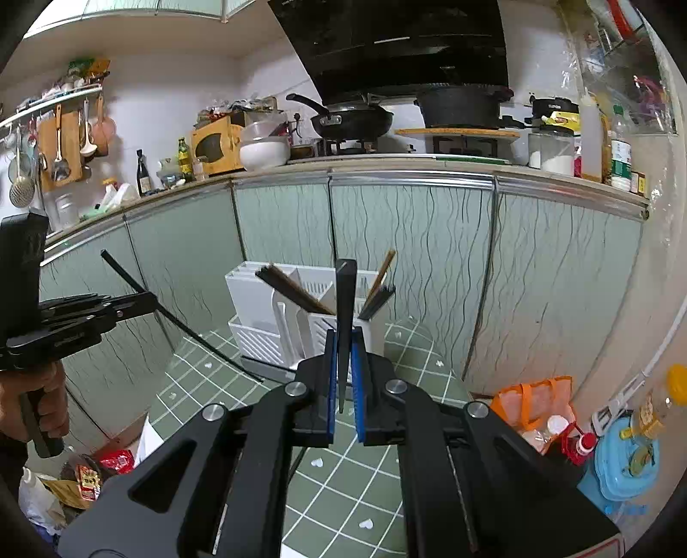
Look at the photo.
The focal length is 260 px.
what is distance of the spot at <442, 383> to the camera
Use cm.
39 centimetres
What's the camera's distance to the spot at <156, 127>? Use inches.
39 inches
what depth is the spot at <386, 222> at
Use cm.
69 centimetres
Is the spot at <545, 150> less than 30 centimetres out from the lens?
nope
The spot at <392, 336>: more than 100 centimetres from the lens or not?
nope
